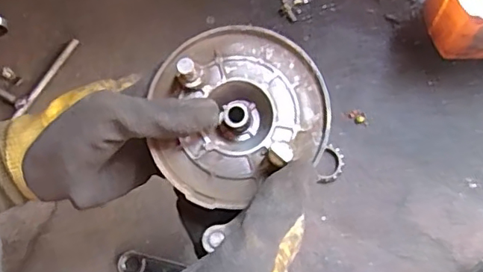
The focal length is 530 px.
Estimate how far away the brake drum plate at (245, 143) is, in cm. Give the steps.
Endpoints: (236, 25), (236, 212)
True size ≈ 13.4 cm
Size in pixels = 212 - 25 = 187 px
Distance = focal length × true size / size in pixels = 530 × 13.4 / 187 = 38.0 cm
